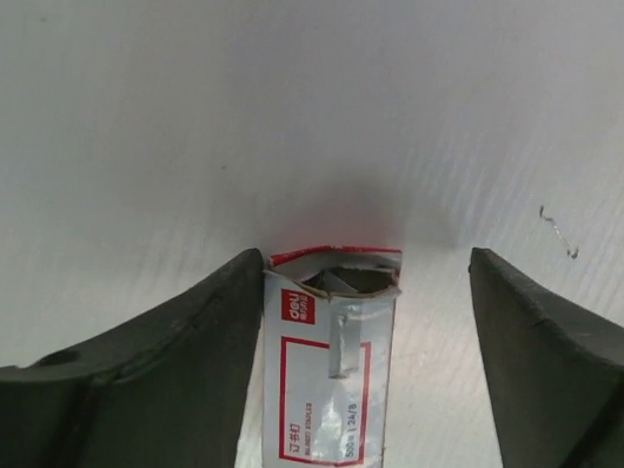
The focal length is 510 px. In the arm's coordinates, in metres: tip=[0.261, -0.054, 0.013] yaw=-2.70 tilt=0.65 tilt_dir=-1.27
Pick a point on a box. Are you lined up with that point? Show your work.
Box: at (333, 291)
Spot straight below the gripper: (365, 258)
Error right in the picture: about -0.009 m
Error up in the picture: about -0.008 m
Picture right, in the arm's axes = (cos(yaw), sin(yaw)) = (cos(-2.70), sin(-2.70)) = (-0.904, -0.427)
Picture up, in the arm's axes = (-sin(yaw), cos(yaw)) = (0.427, -0.904)
Move = error right * picture right + error up * picture up = -0.009 * (-0.904, -0.427) + (-0.008) * (0.427, -0.904) = (0.005, 0.011) m
Target = tip + move = (0.261, -0.054) + (0.005, 0.011) = (0.266, -0.043) m
Distance to move = sqrt(0.005^2 + 0.011^2) = 0.012 m
Lined up (within 0.02 m)? 0.012 < 0.02, so yes
